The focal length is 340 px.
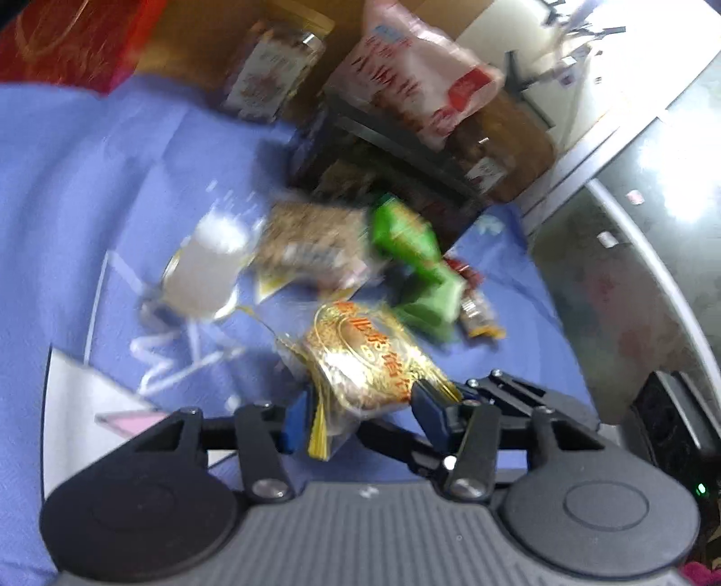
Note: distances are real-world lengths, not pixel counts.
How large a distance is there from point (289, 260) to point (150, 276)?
0.292 feet

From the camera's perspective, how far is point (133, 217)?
16.3 centimetres

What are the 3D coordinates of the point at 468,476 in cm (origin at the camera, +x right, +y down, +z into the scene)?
(2.2, 3.6, 6.4)

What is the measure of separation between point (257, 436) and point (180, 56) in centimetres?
47.1

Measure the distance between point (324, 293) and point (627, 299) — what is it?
0.618 m

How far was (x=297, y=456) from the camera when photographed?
15.4 cm

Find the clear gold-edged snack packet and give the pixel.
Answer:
(361, 361)

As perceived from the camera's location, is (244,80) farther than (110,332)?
Yes

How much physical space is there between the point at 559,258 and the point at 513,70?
0.413m

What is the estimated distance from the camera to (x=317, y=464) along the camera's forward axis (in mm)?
158

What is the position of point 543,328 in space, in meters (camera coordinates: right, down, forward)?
(0.277, 0.031, 0.481)

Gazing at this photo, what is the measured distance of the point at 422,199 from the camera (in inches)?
12.60

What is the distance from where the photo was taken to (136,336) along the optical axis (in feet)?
0.436

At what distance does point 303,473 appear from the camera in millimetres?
150

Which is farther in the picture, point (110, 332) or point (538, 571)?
point (110, 332)

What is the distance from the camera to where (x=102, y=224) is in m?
0.146

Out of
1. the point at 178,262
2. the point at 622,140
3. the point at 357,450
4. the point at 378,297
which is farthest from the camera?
the point at 622,140

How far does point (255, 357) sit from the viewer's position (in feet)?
0.565
